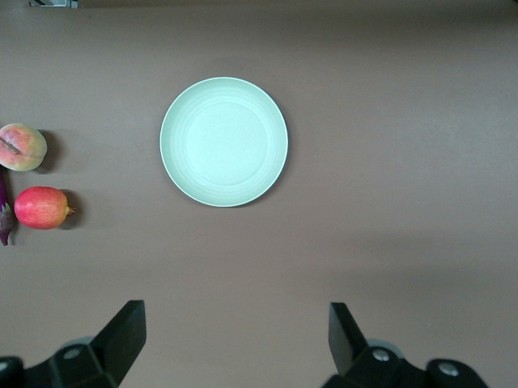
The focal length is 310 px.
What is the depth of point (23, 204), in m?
0.53
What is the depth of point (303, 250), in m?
0.58
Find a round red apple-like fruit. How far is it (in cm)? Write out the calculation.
Location: (42, 208)
Edges: (26, 189), (58, 226)
Apparent size = √((58 − 26)² + (226 − 189)²) = 49 px
Physical size ≈ 8.1 cm
Depth = focal length × physical size / apparent size = 310 × 8.1 / 49 = 51.2 cm
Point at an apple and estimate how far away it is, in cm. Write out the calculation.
Location: (22, 145)
Edges: (23, 124), (23, 170)
Apparent size = 170 − 124 = 46 px
Physical size ≈ 8.0 cm
Depth = focal length × physical size / apparent size = 310 × 8.0 / 46 = 53.9 cm
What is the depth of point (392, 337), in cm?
58.7
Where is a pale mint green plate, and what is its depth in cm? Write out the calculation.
Location: (223, 133)
Edges: (224, 78), (224, 206)
Apparent size = 206 − 78 = 128 px
Physical size ≈ 23.0 cm
Depth = focal length × physical size / apparent size = 310 × 23.0 / 128 = 55.7 cm
